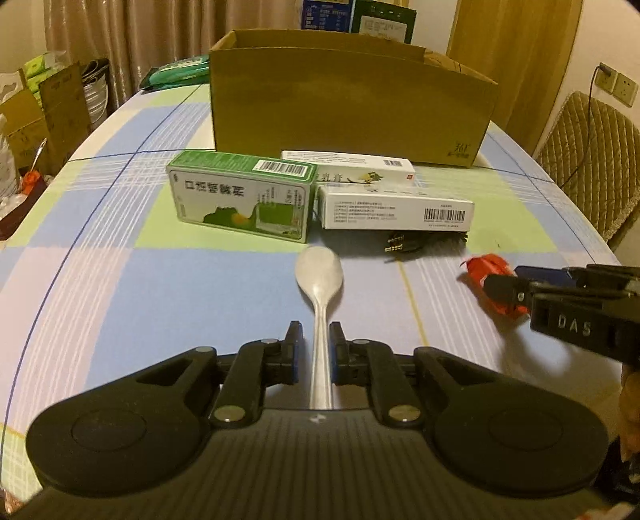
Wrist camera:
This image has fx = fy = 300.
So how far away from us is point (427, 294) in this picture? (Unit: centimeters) 20.7 centimeters.
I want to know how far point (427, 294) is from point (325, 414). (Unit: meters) 0.167 meters.
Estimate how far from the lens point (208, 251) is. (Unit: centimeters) 21.6 centimeters.
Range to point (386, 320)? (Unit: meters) 0.190 meters.
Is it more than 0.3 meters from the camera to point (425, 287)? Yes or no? No.
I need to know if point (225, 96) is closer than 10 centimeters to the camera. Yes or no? No.
